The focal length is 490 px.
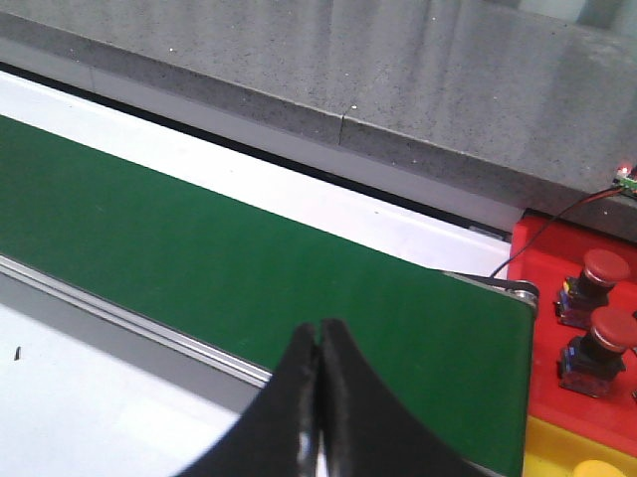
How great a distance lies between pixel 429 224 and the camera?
0.570 meters

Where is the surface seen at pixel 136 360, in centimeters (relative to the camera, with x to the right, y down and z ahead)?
(-14.3, 10.7, 39.6)

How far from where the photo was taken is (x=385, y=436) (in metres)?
0.070

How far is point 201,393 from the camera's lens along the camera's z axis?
38.1cm

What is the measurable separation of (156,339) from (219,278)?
62 millimetres

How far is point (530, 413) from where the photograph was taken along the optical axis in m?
0.364

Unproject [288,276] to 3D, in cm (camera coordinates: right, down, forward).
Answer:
(-2.2, 3.9, 38.6)

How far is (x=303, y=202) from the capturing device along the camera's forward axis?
57.3cm

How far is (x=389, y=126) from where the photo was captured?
21.11 inches

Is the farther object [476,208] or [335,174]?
[335,174]

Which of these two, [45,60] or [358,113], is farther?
[45,60]

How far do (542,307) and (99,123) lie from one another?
0.568 metres

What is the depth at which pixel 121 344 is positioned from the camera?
40.5cm

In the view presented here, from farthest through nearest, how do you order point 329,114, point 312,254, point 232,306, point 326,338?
point 329,114 > point 312,254 > point 232,306 > point 326,338

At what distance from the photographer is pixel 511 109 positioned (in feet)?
1.986

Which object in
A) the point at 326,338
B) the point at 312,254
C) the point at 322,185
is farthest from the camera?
the point at 322,185

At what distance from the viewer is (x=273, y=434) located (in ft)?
0.233

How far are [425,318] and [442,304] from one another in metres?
0.022

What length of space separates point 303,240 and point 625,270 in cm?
27.8

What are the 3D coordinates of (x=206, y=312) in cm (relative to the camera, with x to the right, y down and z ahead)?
(-7.8, 6.1, 35.1)

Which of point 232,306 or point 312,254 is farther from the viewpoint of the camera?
point 312,254

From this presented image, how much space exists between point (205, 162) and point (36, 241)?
25.4 cm

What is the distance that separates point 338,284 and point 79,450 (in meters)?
0.215
